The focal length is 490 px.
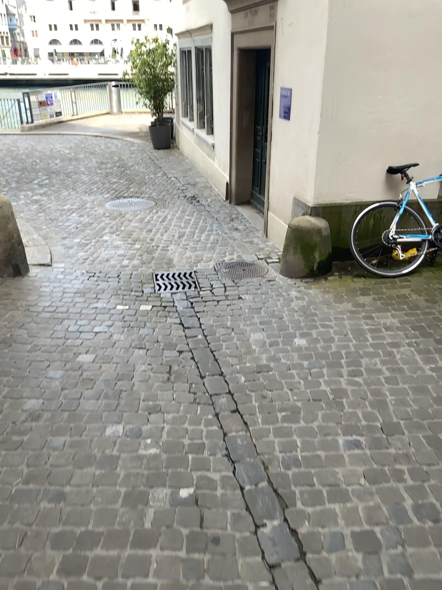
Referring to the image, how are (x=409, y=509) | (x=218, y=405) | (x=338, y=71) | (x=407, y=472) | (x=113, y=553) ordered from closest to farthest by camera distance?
(x=113, y=553)
(x=409, y=509)
(x=407, y=472)
(x=218, y=405)
(x=338, y=71)

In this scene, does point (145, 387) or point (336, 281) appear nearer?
point (145, 387)

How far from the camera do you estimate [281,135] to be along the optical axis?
15.9 ft

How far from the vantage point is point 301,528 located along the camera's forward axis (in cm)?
183

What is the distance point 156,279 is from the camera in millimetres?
4402

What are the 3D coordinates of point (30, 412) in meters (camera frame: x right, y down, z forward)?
(-0.96, 0.63, 2.48)

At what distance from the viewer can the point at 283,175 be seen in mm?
4914

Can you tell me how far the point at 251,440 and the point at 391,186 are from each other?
2991 millimetres

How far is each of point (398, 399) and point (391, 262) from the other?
2081mm

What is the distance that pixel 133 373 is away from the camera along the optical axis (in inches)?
113

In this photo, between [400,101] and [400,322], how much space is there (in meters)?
1.94

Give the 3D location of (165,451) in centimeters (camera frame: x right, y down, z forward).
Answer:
(-25, 74, 223)

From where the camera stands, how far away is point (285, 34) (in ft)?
14.6

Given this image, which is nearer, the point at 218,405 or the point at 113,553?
the point at 113,553

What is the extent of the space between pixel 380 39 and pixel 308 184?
1251mm

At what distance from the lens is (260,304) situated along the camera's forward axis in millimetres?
3826

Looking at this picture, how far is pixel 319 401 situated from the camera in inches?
102

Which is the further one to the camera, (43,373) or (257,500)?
(43,373)

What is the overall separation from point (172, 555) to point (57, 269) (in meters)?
3.32

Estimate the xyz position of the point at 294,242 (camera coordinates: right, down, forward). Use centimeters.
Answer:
(65, -41, 429)

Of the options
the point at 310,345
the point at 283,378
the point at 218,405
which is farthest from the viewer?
the point at 310,345

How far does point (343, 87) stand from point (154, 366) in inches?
107

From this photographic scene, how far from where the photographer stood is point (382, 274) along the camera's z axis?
4.14 meters
